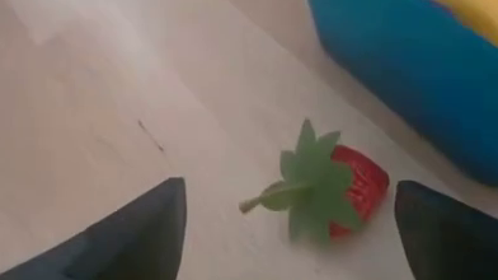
<question>Turn this picture through a full turn: is the strawberry at pixel (330, 192) then on the right or left of it?</question>
<answer>right</answer>
<question>If air were blown at the strawberry at pixel (330, 192) from the outside inward toward the photo's middle, which way would the strawberry at pixel (330, 192) be pushed, left or right?</question>
<answer>left</answer>
